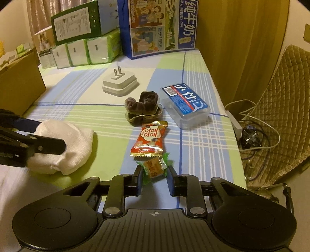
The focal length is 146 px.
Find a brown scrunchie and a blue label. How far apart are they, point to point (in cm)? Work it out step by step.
Brown scrunchie: at (143, 106), depth ≈ 22.0 cm
Blue label: at (186, 104), depth ≈ 21.8 cm
Gap across the image ≈ 6.6 cm
Depth gap = 22.0 − 21.8 = 0.2 cm
Total distance = √(gap across the image² + depth gap²) = √(6.6² + 0.2²) = 6.6 cm
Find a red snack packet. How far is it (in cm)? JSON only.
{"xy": [151, 140], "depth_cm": 19.1}
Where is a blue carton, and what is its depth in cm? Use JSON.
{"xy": [159, 27], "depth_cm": 38.3}
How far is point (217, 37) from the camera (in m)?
0.488
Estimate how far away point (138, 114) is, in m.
0.220
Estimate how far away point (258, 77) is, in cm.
59.2
